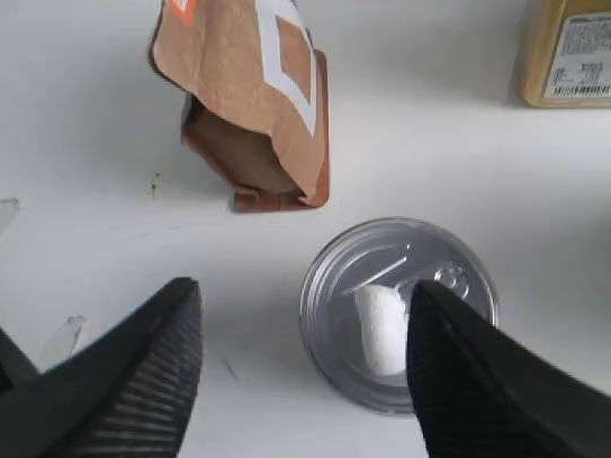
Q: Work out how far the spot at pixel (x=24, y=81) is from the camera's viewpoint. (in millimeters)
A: 449 millimeters
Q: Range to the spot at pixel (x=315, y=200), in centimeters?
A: 35.6 centimeters
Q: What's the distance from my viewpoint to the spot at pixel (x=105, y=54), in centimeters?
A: 43.8 centimeters
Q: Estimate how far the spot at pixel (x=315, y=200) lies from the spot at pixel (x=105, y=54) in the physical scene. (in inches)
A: 8.8 inches
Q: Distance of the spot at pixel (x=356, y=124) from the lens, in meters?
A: 0.372 meters
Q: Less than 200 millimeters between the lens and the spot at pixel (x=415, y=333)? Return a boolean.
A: True
